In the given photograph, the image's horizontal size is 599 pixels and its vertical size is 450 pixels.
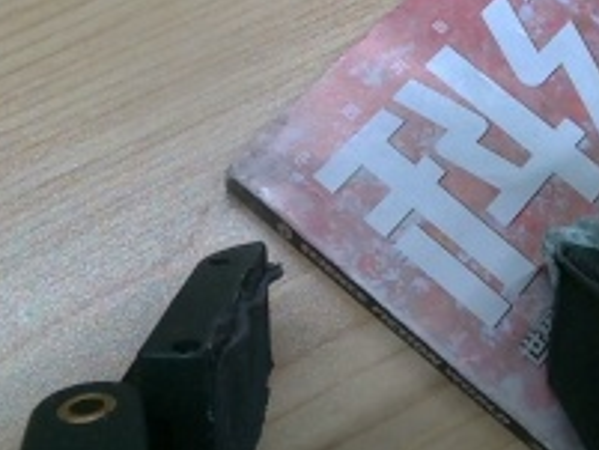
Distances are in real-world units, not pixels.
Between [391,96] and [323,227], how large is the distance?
0.03 m

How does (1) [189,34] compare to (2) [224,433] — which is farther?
(1) [189,34]

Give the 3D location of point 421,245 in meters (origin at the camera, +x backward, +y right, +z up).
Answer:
(-0.113, 0.022, -0.004)

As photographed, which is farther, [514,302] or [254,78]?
[254,78]

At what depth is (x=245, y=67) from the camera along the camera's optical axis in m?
0.13

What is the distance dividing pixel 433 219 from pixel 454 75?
30 mm

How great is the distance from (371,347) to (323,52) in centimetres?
6.0

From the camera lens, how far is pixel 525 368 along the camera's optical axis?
10.5 centimetres

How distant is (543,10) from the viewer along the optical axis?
129mm

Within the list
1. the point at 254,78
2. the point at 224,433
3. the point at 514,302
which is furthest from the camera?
the point at 254,78

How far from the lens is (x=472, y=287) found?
11.0 centimetres

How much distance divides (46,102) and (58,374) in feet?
0.17

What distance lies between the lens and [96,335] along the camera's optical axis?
0.11 meters

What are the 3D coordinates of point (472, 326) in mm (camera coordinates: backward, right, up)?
(-108, 30, -17)

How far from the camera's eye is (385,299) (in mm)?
110

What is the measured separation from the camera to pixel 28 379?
0.10m

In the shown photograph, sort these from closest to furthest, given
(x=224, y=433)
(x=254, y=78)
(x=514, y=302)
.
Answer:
1. (x=224, y=433)
2. (x=514, y=302)
3. (x=254, y=78)

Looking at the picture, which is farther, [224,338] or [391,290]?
[391,290]

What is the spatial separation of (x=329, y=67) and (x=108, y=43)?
43 millimetres

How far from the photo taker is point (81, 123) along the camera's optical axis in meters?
0.12

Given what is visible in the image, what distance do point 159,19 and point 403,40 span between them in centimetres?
4.8

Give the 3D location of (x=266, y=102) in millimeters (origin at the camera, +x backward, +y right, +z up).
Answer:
(-126, -6, 23)

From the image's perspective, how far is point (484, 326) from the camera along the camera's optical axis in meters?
0.11
